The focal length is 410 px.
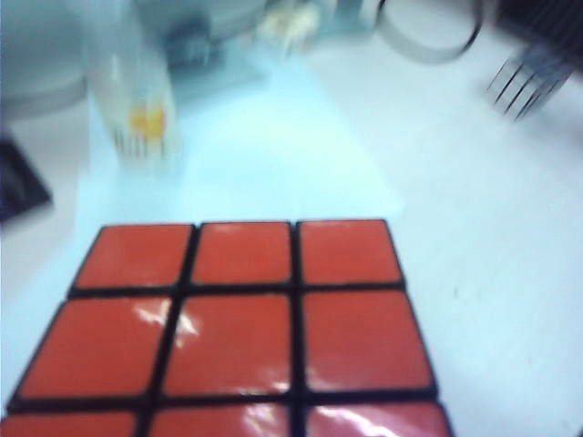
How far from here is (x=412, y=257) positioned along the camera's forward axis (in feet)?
1.368

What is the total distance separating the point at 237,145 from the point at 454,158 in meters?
0.256

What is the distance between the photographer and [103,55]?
0.326m

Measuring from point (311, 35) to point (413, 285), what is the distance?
0.373 metres

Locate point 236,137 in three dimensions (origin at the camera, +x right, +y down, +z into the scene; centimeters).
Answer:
(-7.0, -9.1, 46.1)

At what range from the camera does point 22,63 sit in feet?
1.425

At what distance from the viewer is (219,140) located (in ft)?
1.497

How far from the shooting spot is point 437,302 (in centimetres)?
39.6

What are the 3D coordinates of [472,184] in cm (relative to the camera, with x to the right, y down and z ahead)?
(20.0, -4.1, 47.9)

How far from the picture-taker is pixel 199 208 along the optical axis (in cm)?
40.8

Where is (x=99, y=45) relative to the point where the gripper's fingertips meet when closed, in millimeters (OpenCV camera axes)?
(-145, -172, 227)

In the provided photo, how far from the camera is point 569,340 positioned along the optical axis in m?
0.398

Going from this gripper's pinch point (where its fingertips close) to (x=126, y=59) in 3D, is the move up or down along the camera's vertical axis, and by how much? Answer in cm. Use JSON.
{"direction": "up", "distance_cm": 16.2}

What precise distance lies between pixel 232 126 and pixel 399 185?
199 mm

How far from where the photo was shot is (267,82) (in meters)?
0.514

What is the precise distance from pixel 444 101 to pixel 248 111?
260 millimetres

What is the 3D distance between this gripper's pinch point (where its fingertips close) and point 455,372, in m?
0.321

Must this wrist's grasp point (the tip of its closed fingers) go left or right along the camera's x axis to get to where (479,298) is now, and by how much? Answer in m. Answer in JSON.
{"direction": "right", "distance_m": 0.185}

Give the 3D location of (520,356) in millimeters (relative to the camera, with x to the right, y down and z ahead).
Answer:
(203, 126, 382)

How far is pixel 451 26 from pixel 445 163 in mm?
281

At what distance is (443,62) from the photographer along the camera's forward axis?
1.933 ft

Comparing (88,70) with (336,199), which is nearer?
(88,70)

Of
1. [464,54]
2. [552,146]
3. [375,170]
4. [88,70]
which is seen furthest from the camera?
[464,54]

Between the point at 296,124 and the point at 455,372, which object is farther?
the point at 296,124

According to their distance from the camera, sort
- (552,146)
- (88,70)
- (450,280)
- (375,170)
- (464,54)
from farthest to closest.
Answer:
(464,54) → (552,146) → (375,170) → (450,280) → (88,70)

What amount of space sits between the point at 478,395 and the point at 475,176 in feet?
0.803

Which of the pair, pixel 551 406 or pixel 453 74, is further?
pixel 453 74
